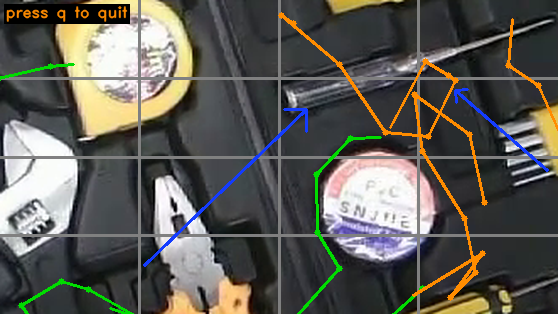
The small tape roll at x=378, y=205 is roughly 5.1 cm across.
